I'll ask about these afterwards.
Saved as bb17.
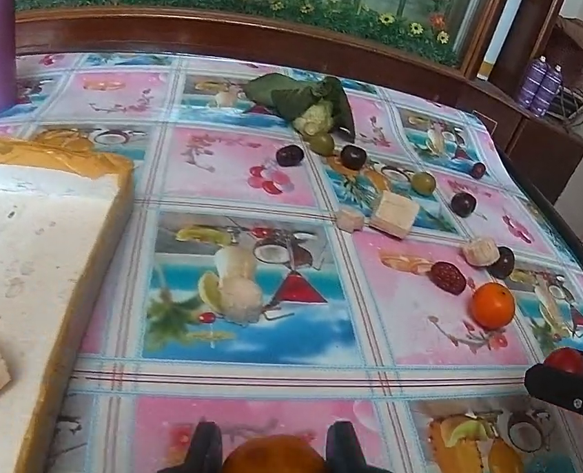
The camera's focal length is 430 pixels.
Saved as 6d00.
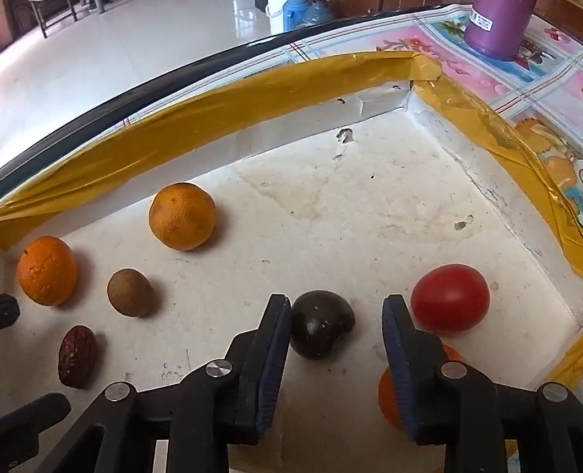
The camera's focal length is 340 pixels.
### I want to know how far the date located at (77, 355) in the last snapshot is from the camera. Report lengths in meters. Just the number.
0.13

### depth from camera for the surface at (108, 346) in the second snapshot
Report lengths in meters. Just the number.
0.14

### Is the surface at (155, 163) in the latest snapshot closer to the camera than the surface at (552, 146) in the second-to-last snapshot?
yes

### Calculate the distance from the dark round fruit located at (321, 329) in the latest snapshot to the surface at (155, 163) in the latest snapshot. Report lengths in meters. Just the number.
0.12

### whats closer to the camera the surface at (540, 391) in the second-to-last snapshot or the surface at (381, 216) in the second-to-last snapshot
surface at (540, 391) in the second-to-last snapshot

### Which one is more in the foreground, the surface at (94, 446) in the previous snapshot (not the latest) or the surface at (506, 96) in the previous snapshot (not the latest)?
surface at (94, 446) in the previous snapshot (not the latest)

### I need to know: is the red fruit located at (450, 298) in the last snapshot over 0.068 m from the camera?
yes

